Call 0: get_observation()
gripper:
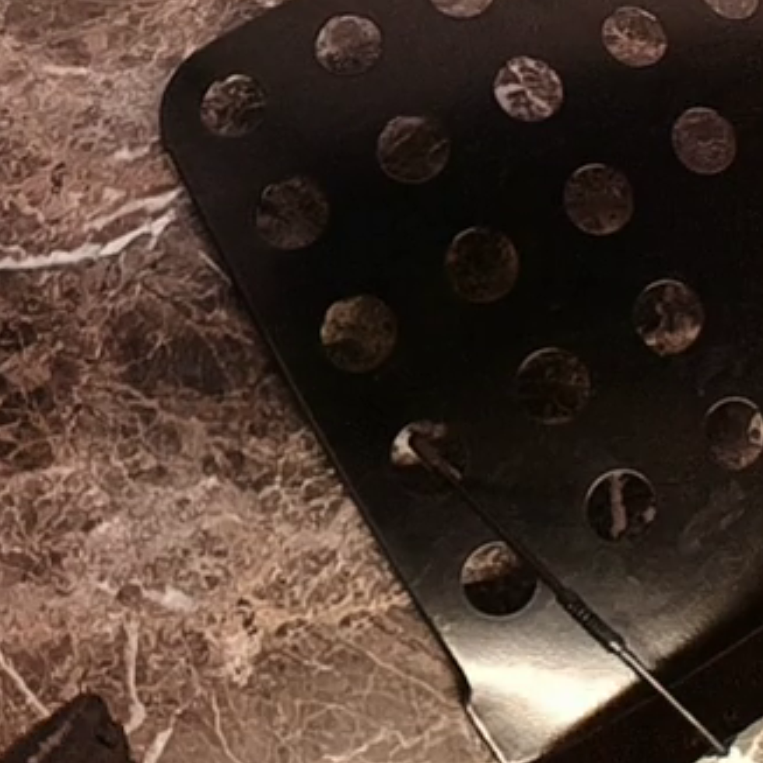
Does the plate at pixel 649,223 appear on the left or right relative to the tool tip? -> Right for the plate at pixel 649,223.
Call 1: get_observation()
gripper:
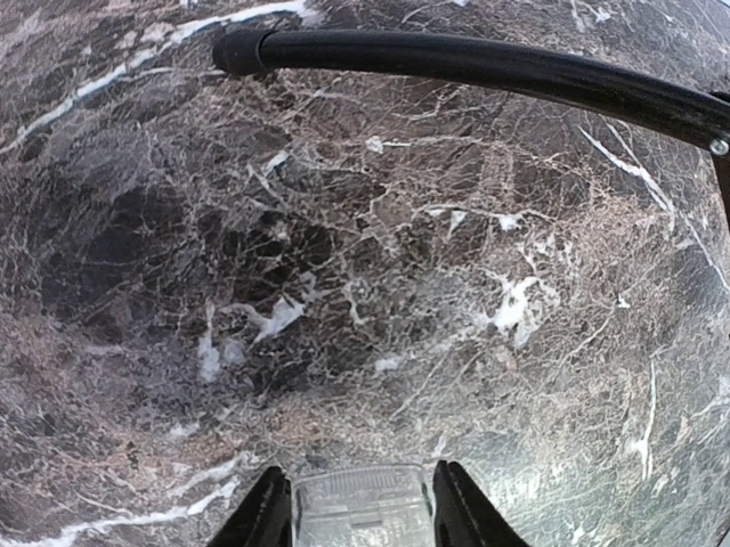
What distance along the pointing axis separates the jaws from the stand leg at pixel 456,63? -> Estimated 3.7 centimeters.
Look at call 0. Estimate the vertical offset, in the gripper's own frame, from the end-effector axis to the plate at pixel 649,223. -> That's 1.5 centimeters up, gripper frame.
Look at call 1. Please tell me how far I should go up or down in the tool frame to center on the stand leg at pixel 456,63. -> Nudge it 10.0 centimeters up.
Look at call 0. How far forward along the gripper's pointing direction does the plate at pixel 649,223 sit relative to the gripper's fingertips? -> That'd be 17.4 centimeters.
